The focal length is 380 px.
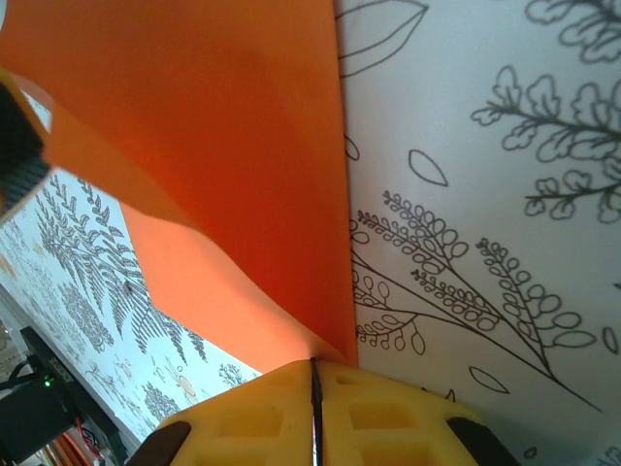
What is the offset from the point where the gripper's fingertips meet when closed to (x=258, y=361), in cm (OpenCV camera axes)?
(-1.7, 0.2, 1.6)

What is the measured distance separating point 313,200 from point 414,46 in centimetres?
2.9

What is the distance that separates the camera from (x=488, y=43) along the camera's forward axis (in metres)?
0.044

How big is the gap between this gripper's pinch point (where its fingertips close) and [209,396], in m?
0.076

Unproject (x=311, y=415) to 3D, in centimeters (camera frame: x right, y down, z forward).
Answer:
(0.0, 3.2, 6.6)

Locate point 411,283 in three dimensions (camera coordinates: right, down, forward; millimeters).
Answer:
(17, 9, 65)

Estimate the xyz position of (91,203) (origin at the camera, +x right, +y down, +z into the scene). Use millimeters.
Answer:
(-86, -11, 145)

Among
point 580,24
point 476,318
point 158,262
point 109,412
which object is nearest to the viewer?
point 580,24

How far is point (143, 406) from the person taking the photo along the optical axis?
0.754ft

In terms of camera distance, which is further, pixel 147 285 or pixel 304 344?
pixel 147 285

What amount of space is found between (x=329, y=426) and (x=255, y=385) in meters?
0.020

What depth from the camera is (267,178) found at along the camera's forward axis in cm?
7.0

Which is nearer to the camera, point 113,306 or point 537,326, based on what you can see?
point 537,326

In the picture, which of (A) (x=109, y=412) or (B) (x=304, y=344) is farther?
(A) (x=109, y=412)

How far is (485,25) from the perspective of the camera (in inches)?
1.70

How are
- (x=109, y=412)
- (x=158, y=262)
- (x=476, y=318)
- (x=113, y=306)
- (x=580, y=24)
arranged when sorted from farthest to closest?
(x=109, y=412) > (x=113, y=306) > (x=158, y=262) > (x=476, y=318) > (x=580, y=24)

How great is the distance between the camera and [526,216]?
0.160 feet

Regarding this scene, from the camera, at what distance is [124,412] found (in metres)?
0.278

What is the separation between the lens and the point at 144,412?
0.778 feet

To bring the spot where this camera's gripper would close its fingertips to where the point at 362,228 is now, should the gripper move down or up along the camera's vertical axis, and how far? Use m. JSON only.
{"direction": "up", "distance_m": 0.036}

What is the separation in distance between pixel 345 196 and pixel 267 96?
0.021 metres

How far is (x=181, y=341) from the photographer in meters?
0.144

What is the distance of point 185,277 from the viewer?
11.6 centimetres

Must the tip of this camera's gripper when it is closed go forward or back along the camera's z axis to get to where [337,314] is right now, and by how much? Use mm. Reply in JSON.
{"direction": "back", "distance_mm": 17}

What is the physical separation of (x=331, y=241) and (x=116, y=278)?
12.9 centimetres
